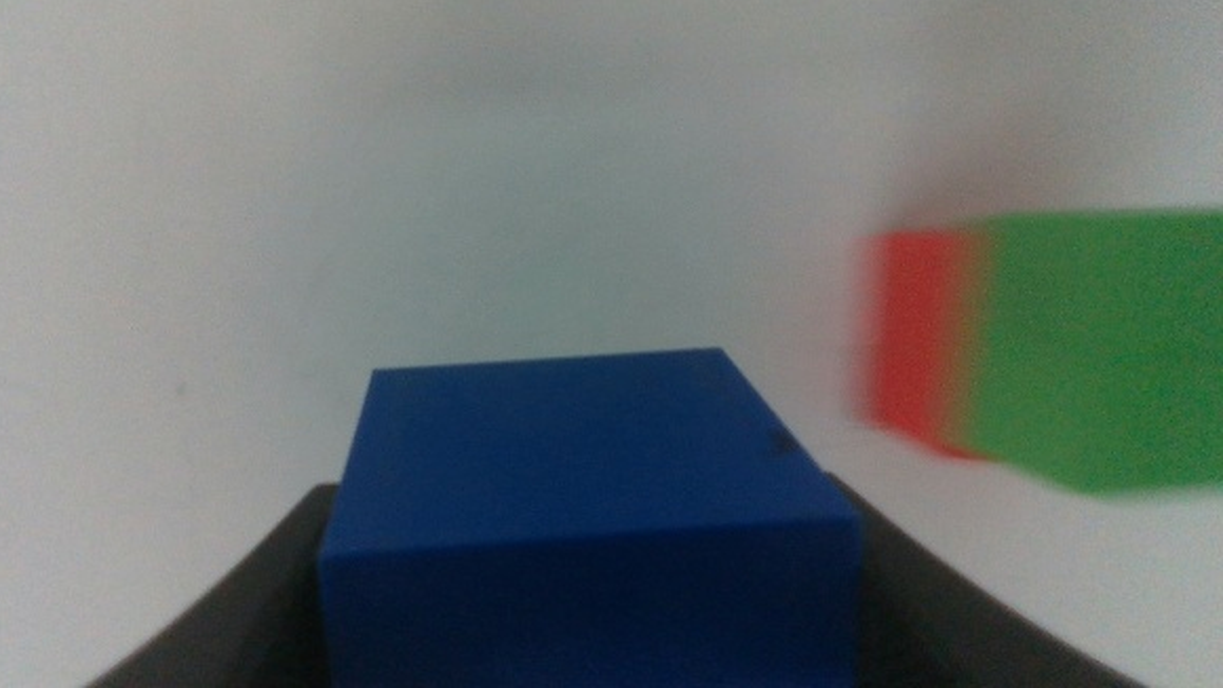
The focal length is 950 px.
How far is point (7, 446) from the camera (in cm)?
25.0
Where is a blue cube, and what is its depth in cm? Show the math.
Pixel: (597, 532)
Endpoints: (332, 519), (857, 519)
Size in pixels = 857 - 332 = 525 px
Physical size ≈ 5.6 cm
Depth = focal length · physical size / size in pixels = 950 · 5.6 / 525 = 10.1 cm
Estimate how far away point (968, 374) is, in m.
0.218
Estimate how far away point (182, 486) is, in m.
0.256
